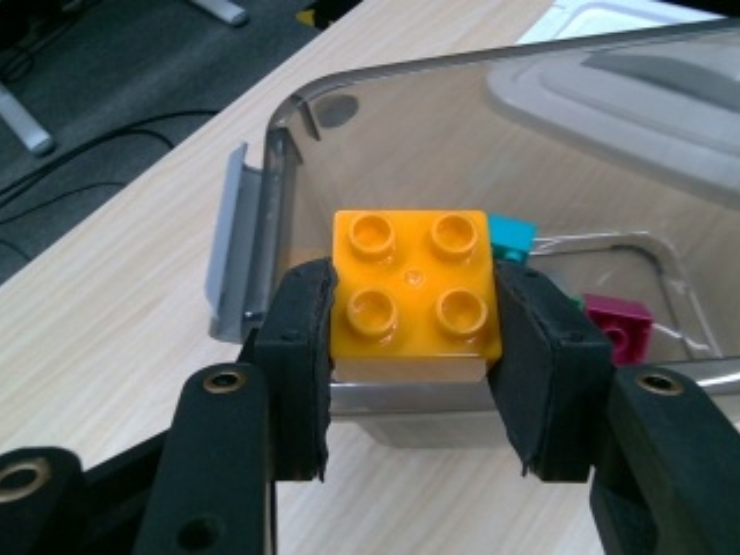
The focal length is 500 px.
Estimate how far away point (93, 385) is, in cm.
31.6
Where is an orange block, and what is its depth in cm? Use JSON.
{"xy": [412, 313], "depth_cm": 9.7}
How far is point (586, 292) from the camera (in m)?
0.299
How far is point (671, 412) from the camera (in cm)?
6.2
